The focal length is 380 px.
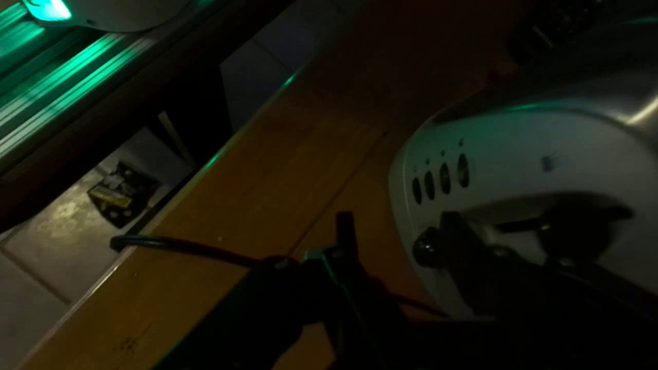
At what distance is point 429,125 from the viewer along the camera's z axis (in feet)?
0.773

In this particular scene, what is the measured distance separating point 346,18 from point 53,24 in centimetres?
27.5

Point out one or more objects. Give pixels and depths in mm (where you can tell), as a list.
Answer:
- black cord (185, 247)
- dark lever (576, 232): 138 mm
- round knob (427, 248): 216 mm

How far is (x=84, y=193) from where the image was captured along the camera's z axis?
101.1 cm

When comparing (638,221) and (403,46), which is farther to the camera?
(403,46)

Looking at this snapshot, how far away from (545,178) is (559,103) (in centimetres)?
2.9

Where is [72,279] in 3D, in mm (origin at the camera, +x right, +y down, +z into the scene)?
(-671, 241, 978)

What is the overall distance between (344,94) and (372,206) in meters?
0.091

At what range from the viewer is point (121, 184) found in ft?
3.243

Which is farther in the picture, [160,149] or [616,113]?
[160,149]

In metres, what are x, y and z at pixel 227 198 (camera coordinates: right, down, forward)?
(-0.073, 0.008, 0.264)

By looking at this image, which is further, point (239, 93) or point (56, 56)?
point (239, 93)

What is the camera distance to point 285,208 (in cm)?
27.1

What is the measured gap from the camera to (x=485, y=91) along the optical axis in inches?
8.48

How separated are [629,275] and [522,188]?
0.047 meters

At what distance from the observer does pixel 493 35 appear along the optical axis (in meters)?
0.338

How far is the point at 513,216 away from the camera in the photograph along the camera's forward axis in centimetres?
17.5

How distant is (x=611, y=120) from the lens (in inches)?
5.08
